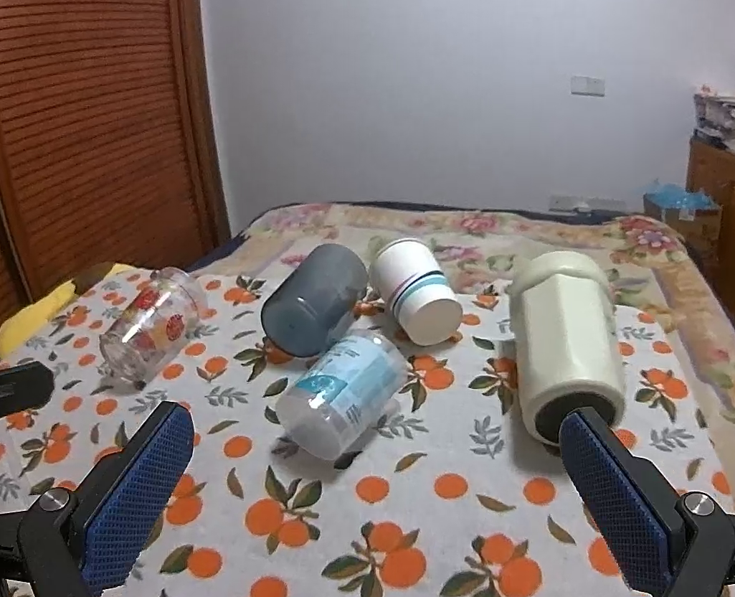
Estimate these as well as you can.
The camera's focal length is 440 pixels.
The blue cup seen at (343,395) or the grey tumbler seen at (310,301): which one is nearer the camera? When the blue cup seen at (343,395) and the grey tumbler seen at (310,301) are compared by distance to the camera, the closer is the blue cup.
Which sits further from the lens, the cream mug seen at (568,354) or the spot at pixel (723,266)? Of the spot at pixel (723,266) and the cream mug seen at (568,354), the more distant from the viewpoint is the spot at pixel (723,266).
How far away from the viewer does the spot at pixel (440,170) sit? The camera is separated from the spot at pixel (440,170) by 215.8 centimeters.
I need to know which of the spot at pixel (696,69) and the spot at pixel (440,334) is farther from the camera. Ranking the spot at pixel (696,69) and the spot at pixel (440,334) by depth, the farther comes out as the spot at pixel (696,69).
